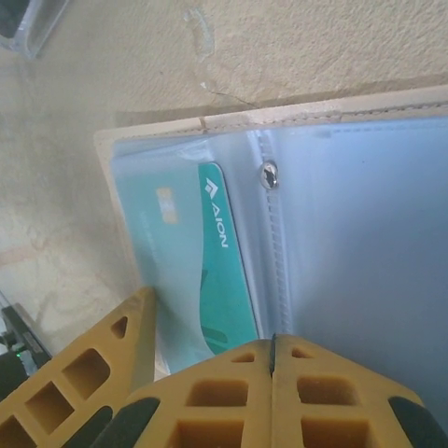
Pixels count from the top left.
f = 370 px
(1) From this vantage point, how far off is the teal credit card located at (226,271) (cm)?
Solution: roughly 10.6 cm
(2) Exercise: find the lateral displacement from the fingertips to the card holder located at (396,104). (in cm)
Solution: 2.2 cm to the right
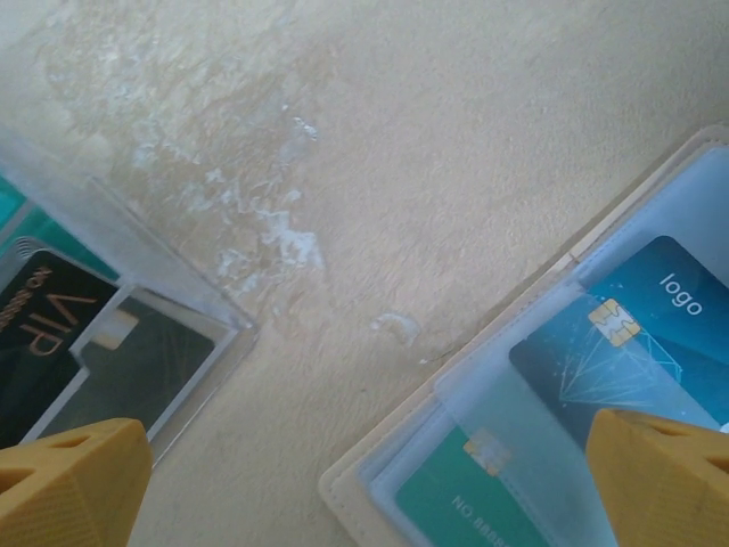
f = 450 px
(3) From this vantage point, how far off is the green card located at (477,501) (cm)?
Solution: roughly 12.0 cm
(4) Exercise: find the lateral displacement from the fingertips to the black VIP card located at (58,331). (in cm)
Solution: 8.0 cm to the left
